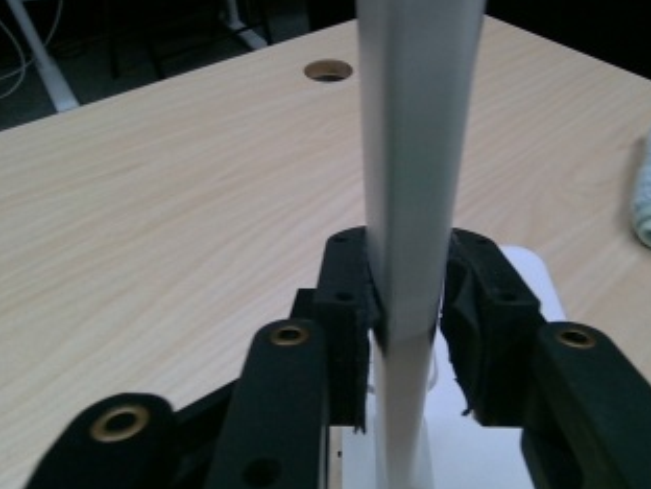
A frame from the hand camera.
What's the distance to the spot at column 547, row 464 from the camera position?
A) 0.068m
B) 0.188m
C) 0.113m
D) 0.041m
A)
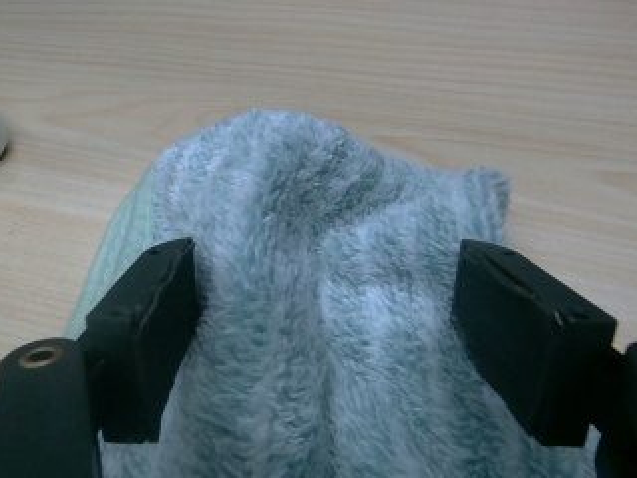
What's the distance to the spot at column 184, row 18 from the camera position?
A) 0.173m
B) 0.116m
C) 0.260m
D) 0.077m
C)
